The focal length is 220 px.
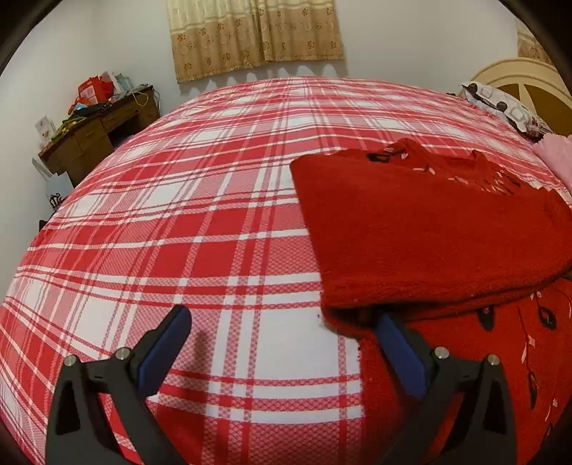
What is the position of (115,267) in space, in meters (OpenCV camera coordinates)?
(-0.154, 0.022, 0.162)

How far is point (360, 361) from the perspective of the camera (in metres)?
0.098

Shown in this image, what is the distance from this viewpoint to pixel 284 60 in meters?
1.373

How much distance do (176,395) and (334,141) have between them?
1.002 ft

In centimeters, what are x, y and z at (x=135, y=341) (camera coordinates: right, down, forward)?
(-9.9, 6.7, 11.6)

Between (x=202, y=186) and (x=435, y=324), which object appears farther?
(x=202, y=186)

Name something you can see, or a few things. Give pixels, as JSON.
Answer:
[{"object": "cluttered wooden desk", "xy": [96, 136]}, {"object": "beige curtain", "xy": [254, 32]}, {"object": "rounded headboard", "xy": [526, 82]}]

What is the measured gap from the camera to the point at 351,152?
0.225 m

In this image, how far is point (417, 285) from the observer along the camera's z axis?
9.6 cm

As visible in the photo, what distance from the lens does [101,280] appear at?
0.153 m

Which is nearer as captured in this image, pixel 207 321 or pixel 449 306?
pixel 449 306

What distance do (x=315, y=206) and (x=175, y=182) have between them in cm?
19.0

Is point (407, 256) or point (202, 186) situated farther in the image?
point (202, 186)

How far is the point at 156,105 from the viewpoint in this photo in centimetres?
163.1

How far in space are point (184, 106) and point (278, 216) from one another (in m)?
0.861

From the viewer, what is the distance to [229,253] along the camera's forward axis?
0.161 metres

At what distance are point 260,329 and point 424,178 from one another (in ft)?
0.633

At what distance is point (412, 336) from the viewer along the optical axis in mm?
74
